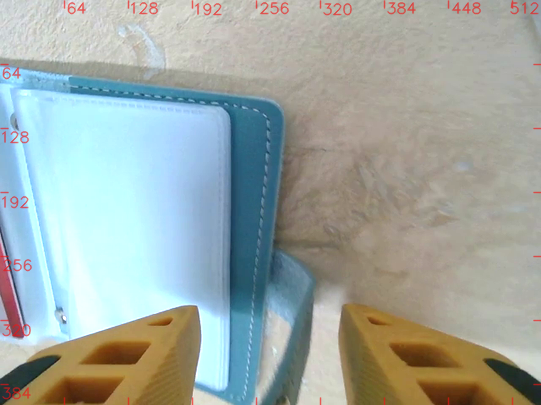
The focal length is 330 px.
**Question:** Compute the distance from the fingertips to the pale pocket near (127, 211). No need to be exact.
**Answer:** 2 inches.

